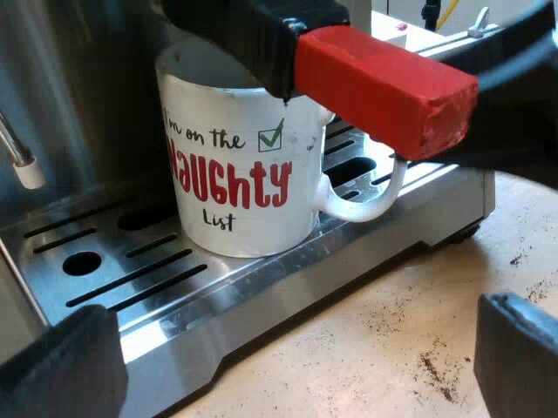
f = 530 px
distance camera point (481, 128)
Use m. Round it. Return JSON.
Answer:
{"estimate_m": 0.22}
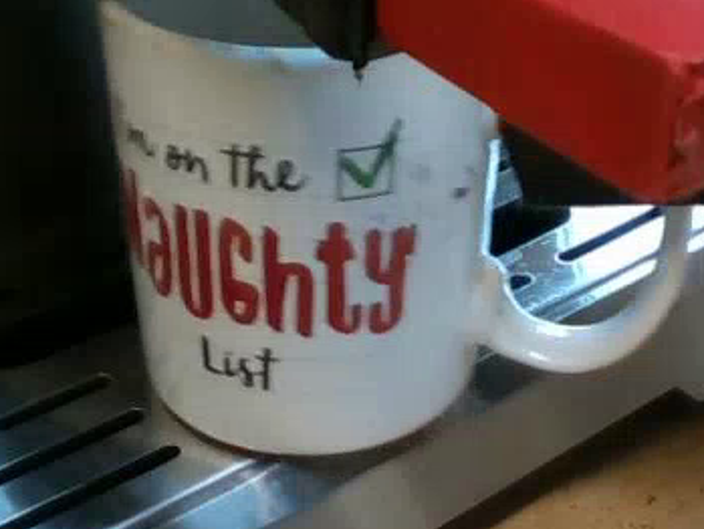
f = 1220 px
distance camera point (531, 378)
Use m. Round it. Return JSON.
Answer:
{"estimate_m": 0.30}
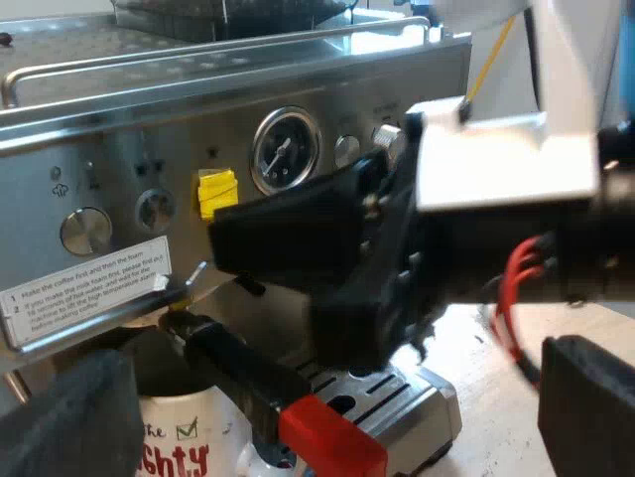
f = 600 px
distance camera point (170, 124)
Use m. Round it. Return JSON.
Answer:
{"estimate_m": 0.25}
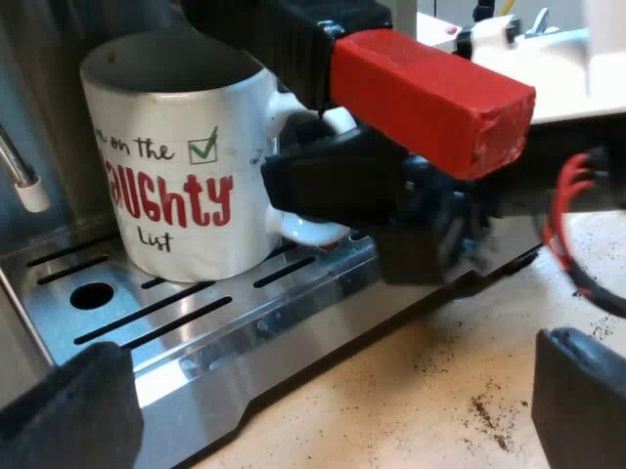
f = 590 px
distance camera point (277, 20)
Use m. Round it. Return JSON.
Answer:
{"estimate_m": 0.15}
